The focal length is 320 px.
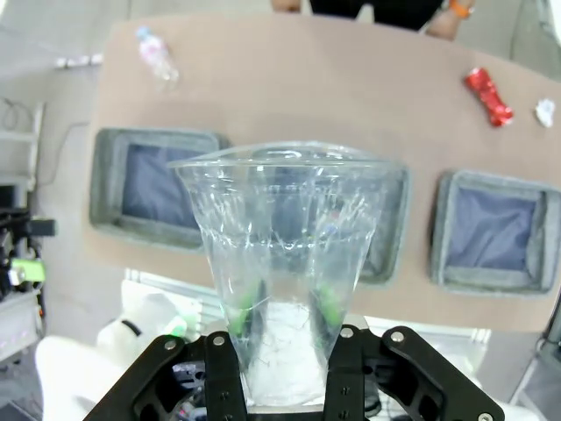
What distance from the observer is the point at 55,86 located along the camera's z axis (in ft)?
5.61

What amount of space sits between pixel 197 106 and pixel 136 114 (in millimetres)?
154

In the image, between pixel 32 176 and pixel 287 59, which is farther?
pixel 32 176

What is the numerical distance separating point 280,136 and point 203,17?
0.33 meters

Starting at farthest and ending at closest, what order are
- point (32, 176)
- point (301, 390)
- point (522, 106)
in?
point (32, 176), point (522, 106), point (301, 390)

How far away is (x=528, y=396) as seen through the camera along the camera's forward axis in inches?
54.00

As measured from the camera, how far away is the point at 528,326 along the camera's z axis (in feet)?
1.87

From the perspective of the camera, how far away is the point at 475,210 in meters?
0.56

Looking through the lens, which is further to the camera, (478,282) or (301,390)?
(478,282)

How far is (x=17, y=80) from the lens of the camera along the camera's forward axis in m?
1.74

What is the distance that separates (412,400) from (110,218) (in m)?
0.71

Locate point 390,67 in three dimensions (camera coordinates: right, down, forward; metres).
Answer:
(0.221, -0.297, 0.561)

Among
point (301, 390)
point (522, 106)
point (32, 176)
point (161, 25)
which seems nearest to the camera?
point (301, 390)

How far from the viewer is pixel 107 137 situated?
607 millimetres

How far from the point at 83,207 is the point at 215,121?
397mm

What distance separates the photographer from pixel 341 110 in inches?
23.09

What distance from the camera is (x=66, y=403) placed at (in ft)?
1.40

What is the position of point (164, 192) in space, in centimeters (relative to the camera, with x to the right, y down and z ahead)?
(-24.4, -5.4, 65.1)

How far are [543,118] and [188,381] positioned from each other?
0.77m

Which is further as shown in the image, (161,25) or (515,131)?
(161,25)

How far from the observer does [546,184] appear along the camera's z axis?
1.536 ft

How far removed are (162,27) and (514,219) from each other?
0.89 metres

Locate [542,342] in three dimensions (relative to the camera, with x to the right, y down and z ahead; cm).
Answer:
(157.0, 74.2, 133.2)
